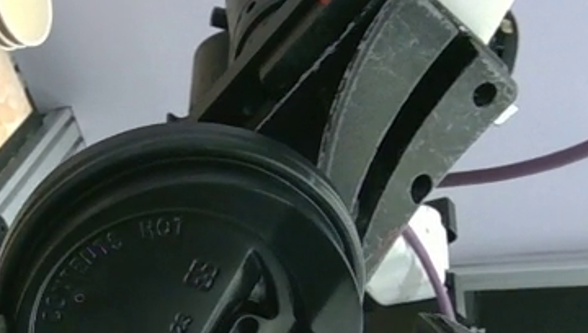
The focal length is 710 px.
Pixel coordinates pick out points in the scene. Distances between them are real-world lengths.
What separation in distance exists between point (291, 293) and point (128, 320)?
0.037 m

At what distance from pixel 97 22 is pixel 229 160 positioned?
0.729 metres

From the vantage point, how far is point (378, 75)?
0.206m

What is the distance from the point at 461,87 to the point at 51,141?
2.320 ft

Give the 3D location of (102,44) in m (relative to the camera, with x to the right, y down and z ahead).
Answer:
(-0.230, -0.145, 0.837)

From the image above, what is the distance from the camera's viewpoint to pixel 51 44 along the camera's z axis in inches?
33.24

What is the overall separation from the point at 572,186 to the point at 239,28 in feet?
2.191

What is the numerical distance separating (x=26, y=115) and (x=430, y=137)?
677 mm

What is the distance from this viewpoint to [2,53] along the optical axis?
0.763m

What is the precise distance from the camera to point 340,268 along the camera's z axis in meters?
0.157

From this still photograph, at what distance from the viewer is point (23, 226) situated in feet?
0.454

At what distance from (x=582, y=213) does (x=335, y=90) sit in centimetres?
73.4

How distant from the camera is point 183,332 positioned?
0.494 ft

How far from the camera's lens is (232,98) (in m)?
0.235

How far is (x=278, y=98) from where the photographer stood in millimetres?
223

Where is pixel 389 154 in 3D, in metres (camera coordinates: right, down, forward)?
(0.028, -0.003, 0.217)

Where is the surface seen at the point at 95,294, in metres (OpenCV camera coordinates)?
(-0.041, 0.027, 0.142)

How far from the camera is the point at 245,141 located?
15.0cm
